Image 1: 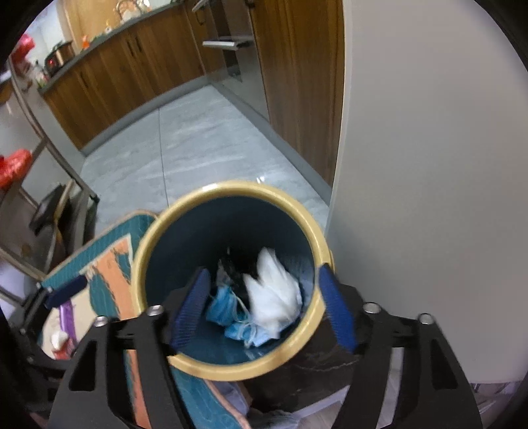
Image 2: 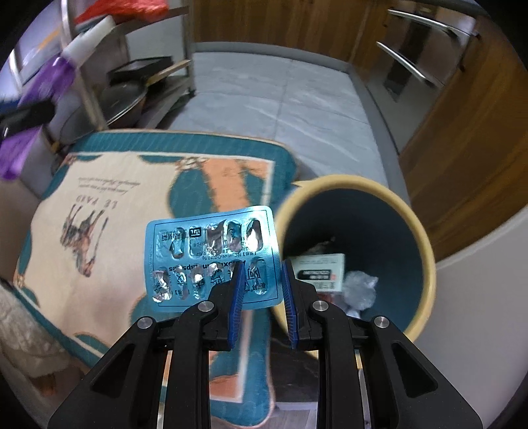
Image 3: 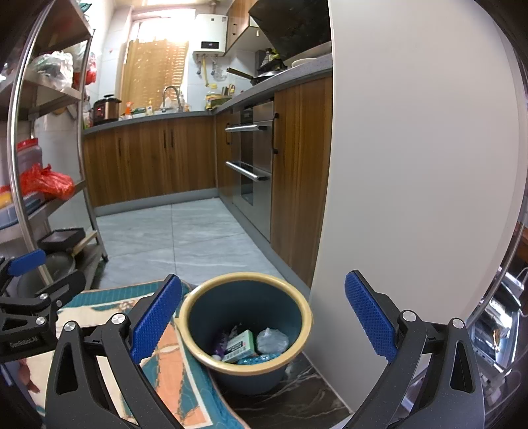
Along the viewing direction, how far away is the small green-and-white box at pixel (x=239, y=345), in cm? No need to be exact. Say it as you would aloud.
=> forty-one centimetres
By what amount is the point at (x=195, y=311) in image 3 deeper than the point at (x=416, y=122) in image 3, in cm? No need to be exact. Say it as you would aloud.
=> twenty-one centimetres
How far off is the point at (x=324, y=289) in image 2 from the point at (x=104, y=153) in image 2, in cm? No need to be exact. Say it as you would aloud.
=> forty-nine centimetres
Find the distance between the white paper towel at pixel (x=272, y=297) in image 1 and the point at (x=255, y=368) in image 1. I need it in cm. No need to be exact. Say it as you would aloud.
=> sixteen centimetres
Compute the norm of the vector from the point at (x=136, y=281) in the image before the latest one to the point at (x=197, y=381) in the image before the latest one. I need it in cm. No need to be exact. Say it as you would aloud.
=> twenty-two centimetres
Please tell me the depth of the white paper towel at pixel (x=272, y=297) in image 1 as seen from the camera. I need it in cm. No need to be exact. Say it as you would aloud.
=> thirty-two centimetres
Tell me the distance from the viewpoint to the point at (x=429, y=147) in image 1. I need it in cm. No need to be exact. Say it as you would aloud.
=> nine centimetres
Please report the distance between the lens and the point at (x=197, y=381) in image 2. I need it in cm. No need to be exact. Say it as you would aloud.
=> four centimetres
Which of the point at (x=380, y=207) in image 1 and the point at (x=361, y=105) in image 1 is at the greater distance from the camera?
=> the point at (x=380, y=207) in image 1
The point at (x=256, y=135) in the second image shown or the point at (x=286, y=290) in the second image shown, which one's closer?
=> the point at (x=286, y=290) in the second image shown
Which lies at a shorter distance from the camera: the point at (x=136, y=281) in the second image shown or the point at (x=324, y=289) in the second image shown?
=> the point at (x=136, y=281) in the second image shown
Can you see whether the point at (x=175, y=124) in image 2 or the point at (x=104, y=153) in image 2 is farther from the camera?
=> the point at (x=175, y=124) in image 2
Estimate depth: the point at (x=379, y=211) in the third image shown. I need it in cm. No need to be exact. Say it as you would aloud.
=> twenty-five centimetres
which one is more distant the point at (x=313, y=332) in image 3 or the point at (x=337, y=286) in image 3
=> the point at (x=313, y=332) in image 3
